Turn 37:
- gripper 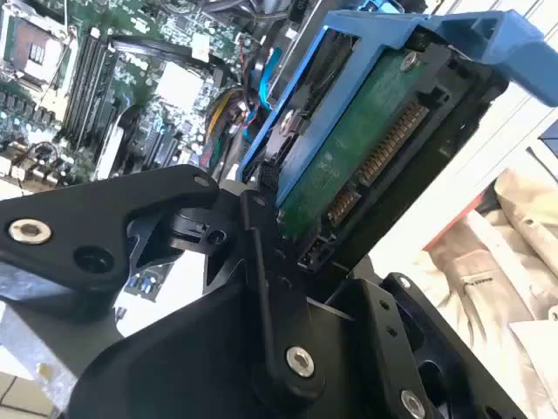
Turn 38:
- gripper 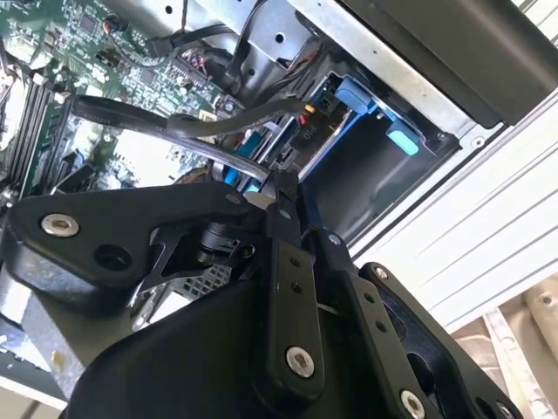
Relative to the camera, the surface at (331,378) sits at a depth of 7.1 centimetres.
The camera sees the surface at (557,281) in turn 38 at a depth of 65.3 centimetres.
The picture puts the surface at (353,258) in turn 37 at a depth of 10.8 centimetres.
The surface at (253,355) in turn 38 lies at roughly 6.7 centimetres from the camera.
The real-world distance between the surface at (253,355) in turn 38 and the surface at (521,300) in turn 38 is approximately 76.5 centimetres.
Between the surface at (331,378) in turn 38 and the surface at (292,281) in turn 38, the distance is 2.3 centimetres.
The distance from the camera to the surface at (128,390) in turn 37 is 5.2 centimetres.
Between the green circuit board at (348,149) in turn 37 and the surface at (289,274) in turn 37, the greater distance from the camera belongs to the green circuit board at (348,149) in turn 37.
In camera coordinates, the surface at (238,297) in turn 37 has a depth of 8.0 centimetres.
